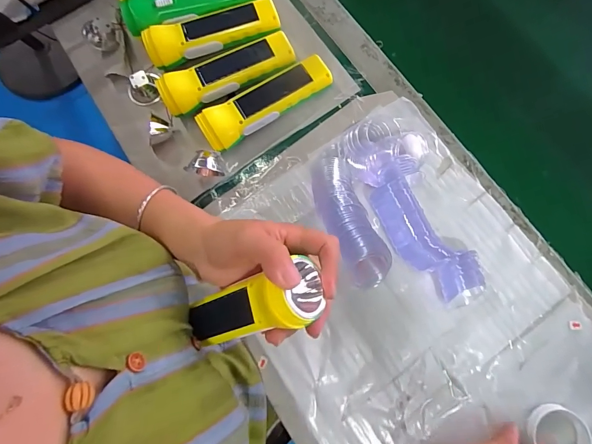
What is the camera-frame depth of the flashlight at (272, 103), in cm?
43.0
